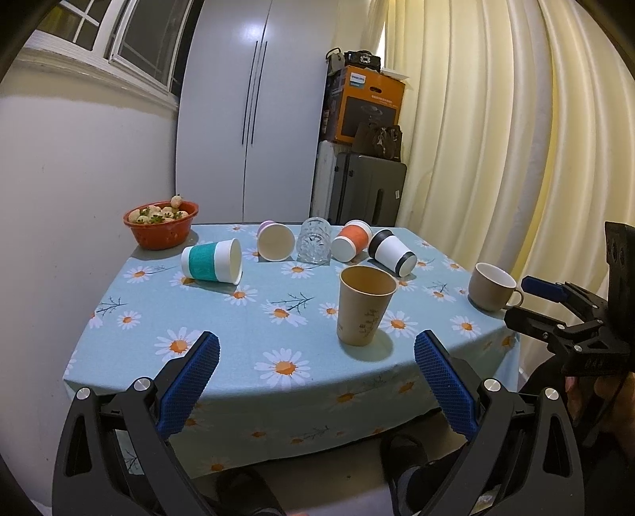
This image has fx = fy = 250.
If the camera wanted to lean toward the teal-banded cup located at (212, 261), which way would it lean, right or left?
left
If this shot were displayed unmirrored, unlike a selfie preview, is the beige mug on the left or right of the black-and-white cup located at (392, 252)?
right
Counting items across the picture from one side, which side, right or left, should you count from for the beige mug to be counted before the orange cup located at (351, 240)?
right
Suppose the pink cup located at (275, 241) is moved to where the black-and-white cup located at (392, 252) now sits. Which way does it go in the image, right or left?
right
